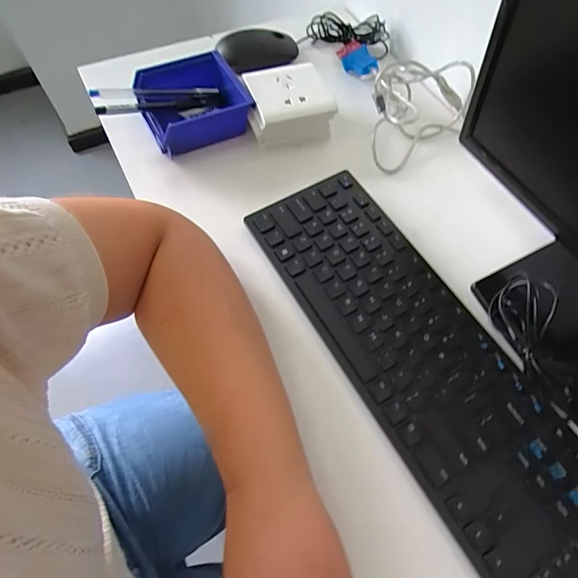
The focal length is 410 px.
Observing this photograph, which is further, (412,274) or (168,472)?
(168,472)

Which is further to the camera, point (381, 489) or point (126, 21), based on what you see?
point (126, 21)

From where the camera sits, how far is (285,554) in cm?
23.9

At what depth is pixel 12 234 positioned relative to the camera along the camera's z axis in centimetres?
23.7

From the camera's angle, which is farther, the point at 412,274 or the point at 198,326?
the point at 412,274

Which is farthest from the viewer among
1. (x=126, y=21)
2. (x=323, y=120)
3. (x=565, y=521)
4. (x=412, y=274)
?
(x=126, y=21)

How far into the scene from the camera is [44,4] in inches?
44.59

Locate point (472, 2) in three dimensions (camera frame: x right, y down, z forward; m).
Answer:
(0.305, -0.478, 0.677)

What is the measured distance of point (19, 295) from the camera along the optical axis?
0.235 metres

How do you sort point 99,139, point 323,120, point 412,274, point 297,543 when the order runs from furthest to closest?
point 99,139 > point 323,120 > point 412,274 > point 297,543

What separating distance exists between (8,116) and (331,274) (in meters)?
1.582

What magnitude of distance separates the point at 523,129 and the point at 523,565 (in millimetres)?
459

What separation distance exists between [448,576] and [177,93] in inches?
20.62

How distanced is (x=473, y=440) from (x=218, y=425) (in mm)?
193

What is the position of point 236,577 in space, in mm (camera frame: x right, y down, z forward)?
(-30, 166, 233)

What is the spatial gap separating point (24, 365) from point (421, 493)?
0.284 metres

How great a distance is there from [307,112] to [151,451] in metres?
0.427

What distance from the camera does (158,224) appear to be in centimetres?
31.8

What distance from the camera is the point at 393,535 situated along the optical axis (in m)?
0.286

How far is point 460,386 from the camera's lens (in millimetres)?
328

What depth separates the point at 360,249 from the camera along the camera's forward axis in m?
0.387

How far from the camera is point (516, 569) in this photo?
0.893ft

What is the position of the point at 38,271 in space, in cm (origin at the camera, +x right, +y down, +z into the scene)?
(-15.1, -1.0, 24.4)
